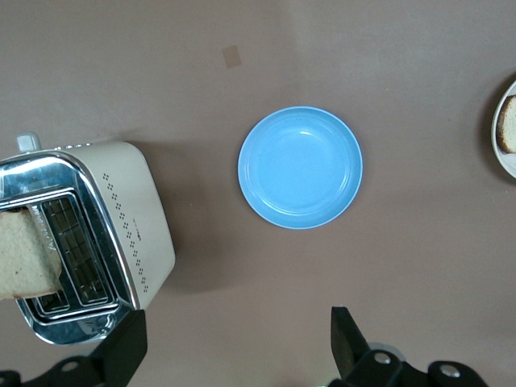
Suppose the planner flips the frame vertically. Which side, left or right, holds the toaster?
left
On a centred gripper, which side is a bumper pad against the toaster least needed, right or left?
right
